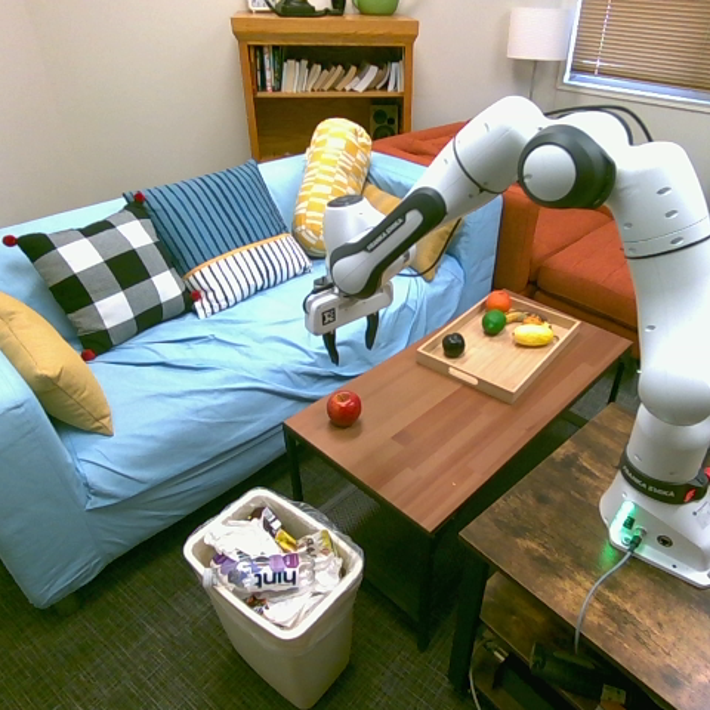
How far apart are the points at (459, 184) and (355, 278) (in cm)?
23.3
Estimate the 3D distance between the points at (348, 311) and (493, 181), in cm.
43.9
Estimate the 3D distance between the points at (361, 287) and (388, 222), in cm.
12.6
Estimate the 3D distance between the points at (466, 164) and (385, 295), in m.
0.428
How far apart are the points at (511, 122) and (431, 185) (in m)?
0.146
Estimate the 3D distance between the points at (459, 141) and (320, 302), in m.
0.418
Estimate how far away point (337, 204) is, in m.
1.051
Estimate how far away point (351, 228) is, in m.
1.058
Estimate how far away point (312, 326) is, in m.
1.141
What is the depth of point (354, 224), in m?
1.055
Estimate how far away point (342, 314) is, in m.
1.173
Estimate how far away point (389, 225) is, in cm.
91.5
